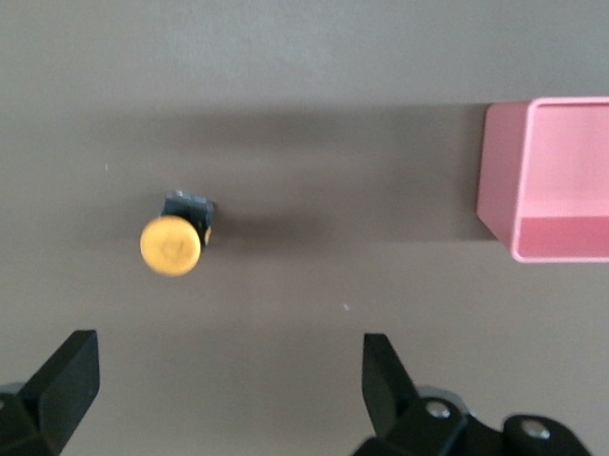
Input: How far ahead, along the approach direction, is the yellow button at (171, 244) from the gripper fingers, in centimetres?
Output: Close to 12.6 centimetres.
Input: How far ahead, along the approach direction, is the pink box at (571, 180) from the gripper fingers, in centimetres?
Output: Close to 19.7 centimetres.
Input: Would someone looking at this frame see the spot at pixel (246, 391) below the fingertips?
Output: Yes.
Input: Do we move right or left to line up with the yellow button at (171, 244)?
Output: Easy: left.
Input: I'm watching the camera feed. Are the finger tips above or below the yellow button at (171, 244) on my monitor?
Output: The finger tips appear below the yellow button at (171, 244) in the image.
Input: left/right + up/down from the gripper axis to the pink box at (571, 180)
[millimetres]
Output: Go 258 millimetres right and 37 millimetres up.
